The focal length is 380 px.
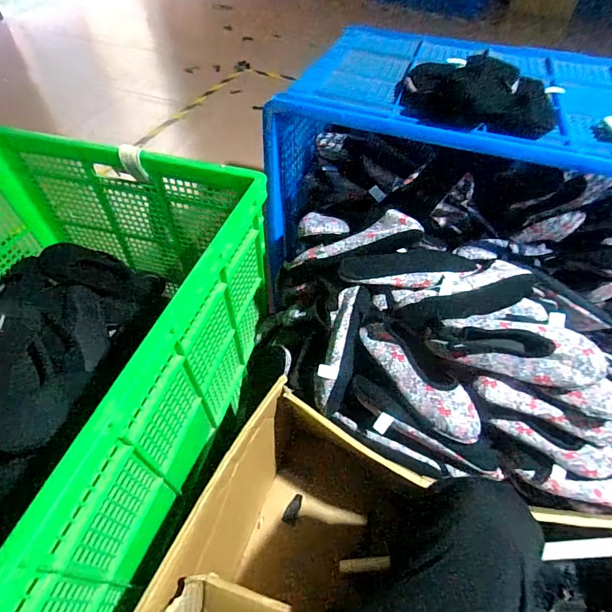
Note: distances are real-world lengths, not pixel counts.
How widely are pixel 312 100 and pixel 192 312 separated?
425 mm

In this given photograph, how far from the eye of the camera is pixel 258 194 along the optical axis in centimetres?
71.3

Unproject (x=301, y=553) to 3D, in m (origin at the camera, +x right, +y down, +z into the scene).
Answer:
(-0.010, 0.510, 0.793)

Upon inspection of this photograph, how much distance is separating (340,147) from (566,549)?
86.3cm

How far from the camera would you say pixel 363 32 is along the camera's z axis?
94.3 cm

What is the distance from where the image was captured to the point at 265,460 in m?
0.79

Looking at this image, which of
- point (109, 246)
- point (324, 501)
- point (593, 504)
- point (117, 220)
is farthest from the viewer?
point (109, 246)

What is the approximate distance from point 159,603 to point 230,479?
184 mm

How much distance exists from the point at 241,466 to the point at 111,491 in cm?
24.0

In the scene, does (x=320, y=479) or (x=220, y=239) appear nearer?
(x=220, y=239)

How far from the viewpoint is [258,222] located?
2.522 feet

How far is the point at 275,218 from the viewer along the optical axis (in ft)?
2.74

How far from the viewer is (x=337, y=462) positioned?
85.2 centimetres

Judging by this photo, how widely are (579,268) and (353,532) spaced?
2.647 feet

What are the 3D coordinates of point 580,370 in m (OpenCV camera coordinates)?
(0.412, 0.096, 0.568)

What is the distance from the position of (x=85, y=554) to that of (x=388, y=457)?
460 mm

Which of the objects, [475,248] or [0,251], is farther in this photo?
[0,251]

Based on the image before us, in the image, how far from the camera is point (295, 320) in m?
0.83

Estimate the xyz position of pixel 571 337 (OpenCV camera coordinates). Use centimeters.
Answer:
(42.0, 5.0, 59.8)

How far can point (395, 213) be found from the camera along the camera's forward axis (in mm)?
708

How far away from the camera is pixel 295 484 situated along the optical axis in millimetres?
868

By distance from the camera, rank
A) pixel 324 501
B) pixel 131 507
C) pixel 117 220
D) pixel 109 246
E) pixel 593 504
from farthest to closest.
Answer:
pixel 109 246
pixel 117 220
pixel 324 501
pixel 593 504
pixel 131 507

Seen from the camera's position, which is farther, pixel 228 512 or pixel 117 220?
pixel 117 220
